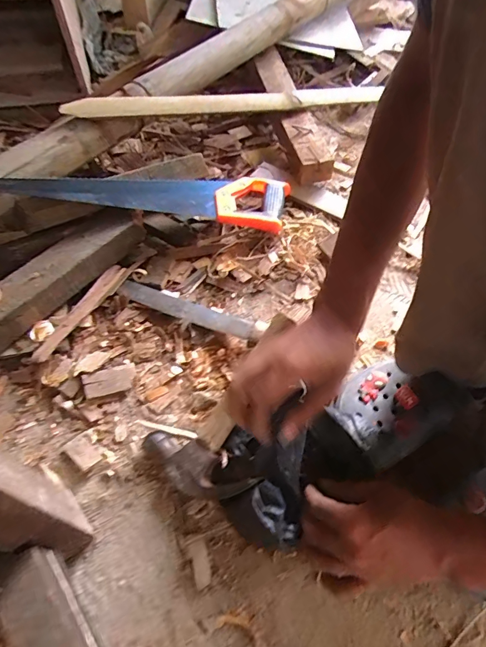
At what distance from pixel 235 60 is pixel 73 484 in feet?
2.595

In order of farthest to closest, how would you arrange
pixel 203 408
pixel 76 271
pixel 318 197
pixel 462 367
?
pixel 318 197 > pixel 76 271 > pixel 203 408 > pixel 462 367

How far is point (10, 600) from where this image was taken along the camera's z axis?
0.293 m

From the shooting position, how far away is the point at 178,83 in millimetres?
714

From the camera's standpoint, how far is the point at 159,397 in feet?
1.618

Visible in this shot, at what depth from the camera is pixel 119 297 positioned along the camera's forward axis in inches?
22.28

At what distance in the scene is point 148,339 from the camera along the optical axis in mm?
541

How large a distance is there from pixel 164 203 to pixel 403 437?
0.458 m

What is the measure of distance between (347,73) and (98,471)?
0.953 m

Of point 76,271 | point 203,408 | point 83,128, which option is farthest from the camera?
point 83,128

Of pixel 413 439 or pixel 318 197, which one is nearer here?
pixel 413 439

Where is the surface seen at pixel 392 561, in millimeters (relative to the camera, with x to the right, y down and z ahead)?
(122, 195, 316)

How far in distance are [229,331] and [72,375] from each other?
199mm

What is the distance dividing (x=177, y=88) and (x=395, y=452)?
68.0 centimetres

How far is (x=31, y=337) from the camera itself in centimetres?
51.3

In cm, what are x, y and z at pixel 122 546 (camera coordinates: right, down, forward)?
(-12.0, 22.6, 40.8)

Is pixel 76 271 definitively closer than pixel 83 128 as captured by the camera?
Yes

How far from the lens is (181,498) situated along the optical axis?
0.430 metres

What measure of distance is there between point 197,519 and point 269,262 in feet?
1.209

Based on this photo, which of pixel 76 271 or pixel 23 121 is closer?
pixel 76 271

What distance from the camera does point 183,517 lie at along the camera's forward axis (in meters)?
0.420

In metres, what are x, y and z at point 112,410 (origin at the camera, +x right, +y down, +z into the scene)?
(-0.155, 0.105, 0.487)

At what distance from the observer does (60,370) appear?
0.511 m
